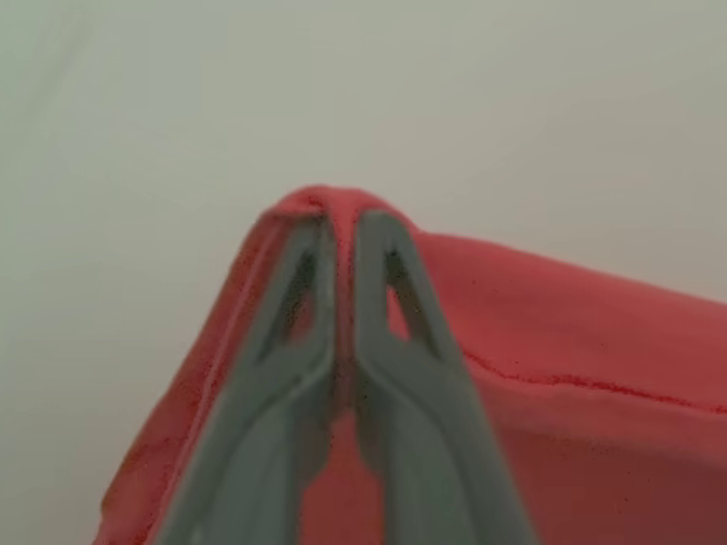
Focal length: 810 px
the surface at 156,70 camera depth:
21.8 centimetres.
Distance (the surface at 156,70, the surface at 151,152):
2.4 centimetres.
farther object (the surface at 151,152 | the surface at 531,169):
The surface at 531,169.
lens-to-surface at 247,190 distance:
23.9 centimetres.
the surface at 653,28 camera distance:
25.9 centimetres.
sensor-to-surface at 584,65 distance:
25.7 centimetres.
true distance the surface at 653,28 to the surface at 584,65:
2.7 centimetres.
